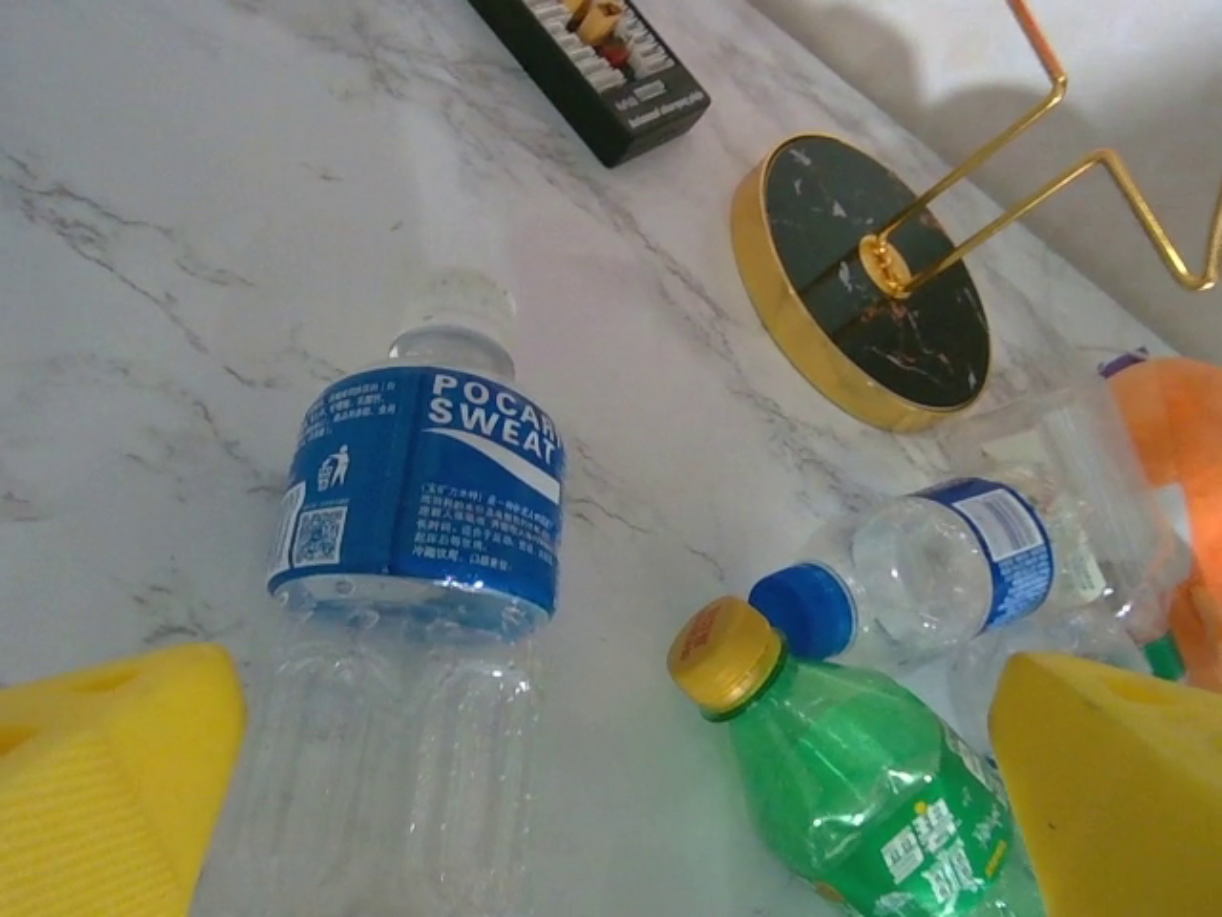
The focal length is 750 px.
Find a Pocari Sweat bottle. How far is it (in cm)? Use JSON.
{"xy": [379, 803], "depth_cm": 17.8}
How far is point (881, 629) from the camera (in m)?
0.235
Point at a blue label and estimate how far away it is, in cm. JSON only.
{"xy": [426, 476], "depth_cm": 14.8}
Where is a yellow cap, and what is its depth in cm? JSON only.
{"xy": [722, 654], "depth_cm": 19.5}
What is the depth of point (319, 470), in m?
0.152
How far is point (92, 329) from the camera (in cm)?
18.4
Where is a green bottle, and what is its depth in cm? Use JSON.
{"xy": [875, 803], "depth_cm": 19.0}
